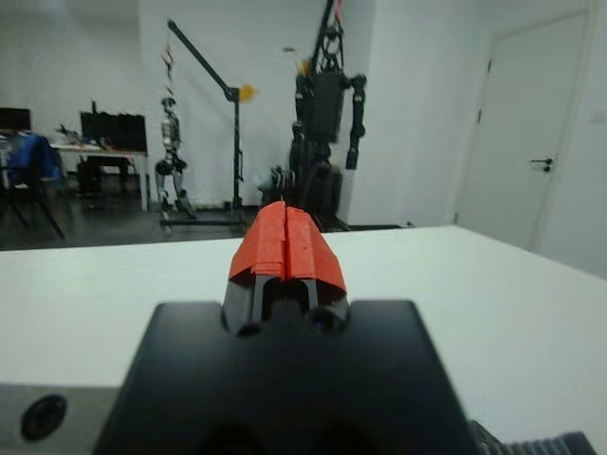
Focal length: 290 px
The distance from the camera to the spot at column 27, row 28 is 2.47 m.
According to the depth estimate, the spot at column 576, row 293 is 0.51 m from the camera.
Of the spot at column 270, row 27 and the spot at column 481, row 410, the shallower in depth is the spot at column 481, row 410.
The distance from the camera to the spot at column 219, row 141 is 2.61 m.
